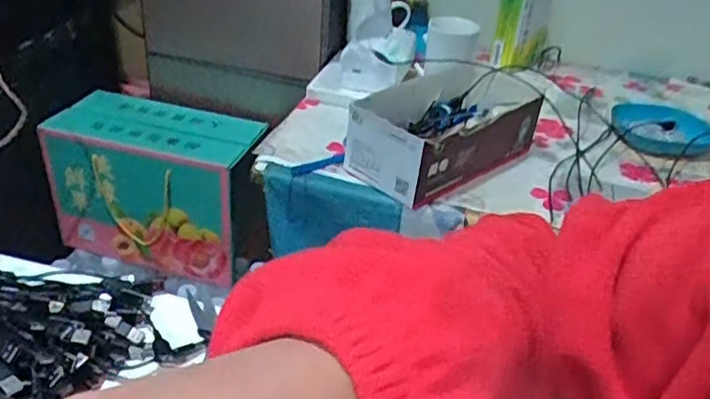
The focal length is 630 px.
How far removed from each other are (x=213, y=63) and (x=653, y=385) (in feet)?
2.778

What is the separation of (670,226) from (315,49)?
74.5 cm

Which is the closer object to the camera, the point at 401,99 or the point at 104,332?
the point at 104,332

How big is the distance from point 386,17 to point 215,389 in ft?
2.768

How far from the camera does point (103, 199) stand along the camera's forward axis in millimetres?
1002

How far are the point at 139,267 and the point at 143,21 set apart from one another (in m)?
0.411

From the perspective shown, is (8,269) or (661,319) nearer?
(661,319)

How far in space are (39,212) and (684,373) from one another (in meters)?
1.041

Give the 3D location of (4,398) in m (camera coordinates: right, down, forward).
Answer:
(-0.251, 0.143, 0.450)

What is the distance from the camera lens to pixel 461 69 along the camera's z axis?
84.4 centimetres

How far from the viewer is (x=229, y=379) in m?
0.194

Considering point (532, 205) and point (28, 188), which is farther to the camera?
point (28, 188)

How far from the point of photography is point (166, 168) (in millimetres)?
935

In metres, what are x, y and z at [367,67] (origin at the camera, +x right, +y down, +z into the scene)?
(0.017, -0.189, 0.903)

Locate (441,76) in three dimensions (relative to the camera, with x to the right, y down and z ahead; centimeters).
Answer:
(12.2, -17.3, 88.5)

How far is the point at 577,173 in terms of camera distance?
84.1 centimetres

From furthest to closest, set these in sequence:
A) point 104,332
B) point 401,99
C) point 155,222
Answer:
1. point 155,222
2. point 401,99
3. point 104,332

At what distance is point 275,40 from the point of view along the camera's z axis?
94.6cm

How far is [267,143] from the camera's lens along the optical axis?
842 mm

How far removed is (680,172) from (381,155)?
17.83 inches

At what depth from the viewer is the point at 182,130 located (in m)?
0.996

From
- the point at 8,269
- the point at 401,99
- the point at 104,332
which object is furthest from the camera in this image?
the point at 401,99

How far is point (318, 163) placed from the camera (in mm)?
798
